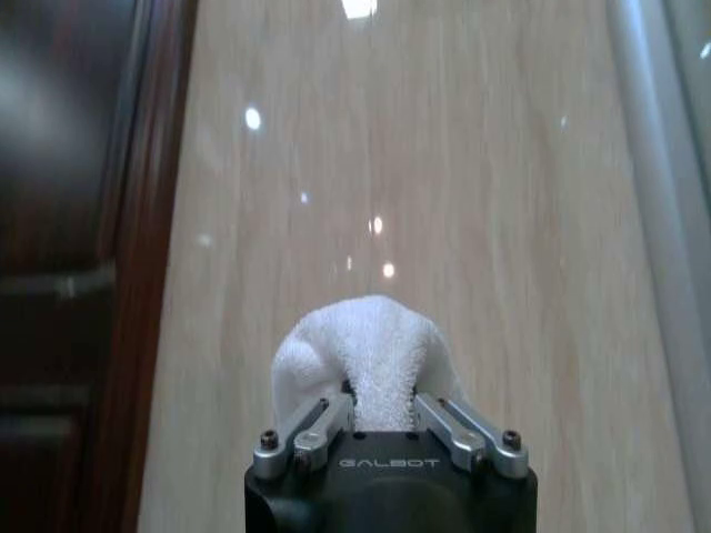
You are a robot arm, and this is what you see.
* **depth at the point at <382, 41>:** 0.423 m.
* **depth at the point at <220, 188>:** 0.416 m.
* **depth at the point at <224, 410>:** 0.361 m.
* **depth at the point at <6, 502>:** 0.503 m.
* **depth at the point at <251, 320>:** 0.376 m.
* **depth at the point at <293, 231>:** 0.388 m.
